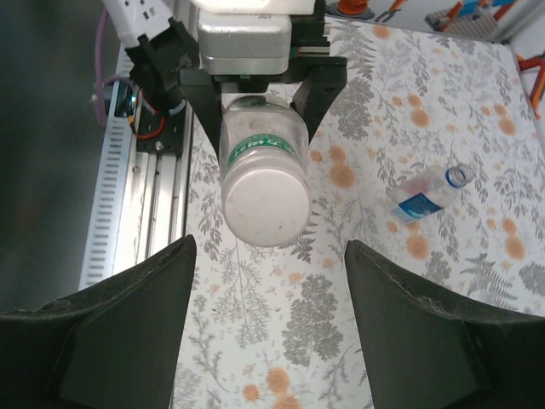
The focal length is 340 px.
To get farther from the bottle at (432, 191), which way should the gripper slide sideways in the camera's view, right or left? Answer: left
After a 180-degree roll of the camera about its lens axis, is the white cap at (266, 193) pictured to the right or left of the bottle at (432, 191)? Answer: right
